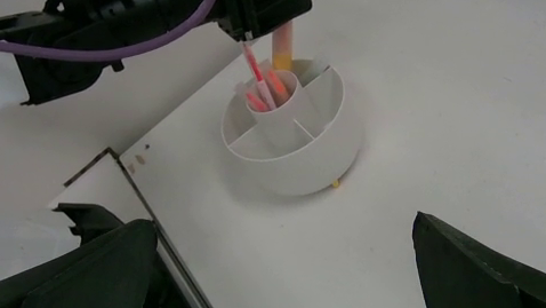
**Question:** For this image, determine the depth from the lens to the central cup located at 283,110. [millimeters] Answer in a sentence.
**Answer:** The camera is 463 millimetres from the central cup located at 283,110.

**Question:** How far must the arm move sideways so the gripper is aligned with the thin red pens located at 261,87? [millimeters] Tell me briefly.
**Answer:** Looks like 35 millimetres left.

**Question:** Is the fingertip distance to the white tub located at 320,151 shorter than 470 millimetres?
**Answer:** Yes

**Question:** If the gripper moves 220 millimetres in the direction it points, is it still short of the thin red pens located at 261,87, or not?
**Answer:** Yes

